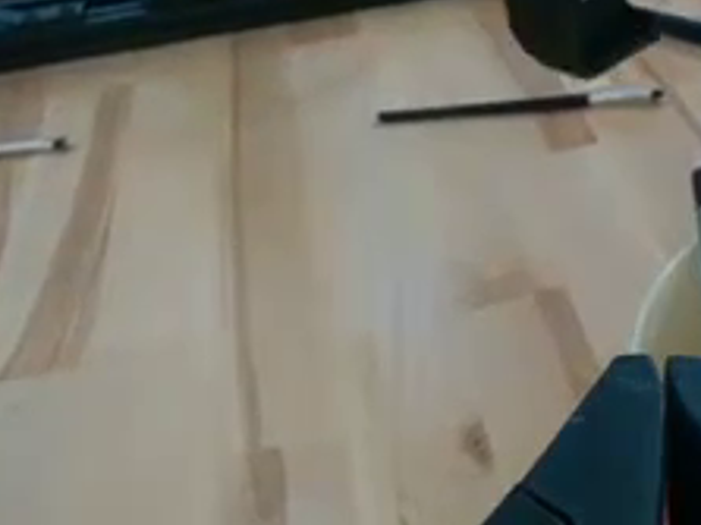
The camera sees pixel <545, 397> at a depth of 342 millimeters.
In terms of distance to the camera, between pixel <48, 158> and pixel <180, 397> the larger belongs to pixel <48, 158>.
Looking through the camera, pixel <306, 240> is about 443 millimeters away.
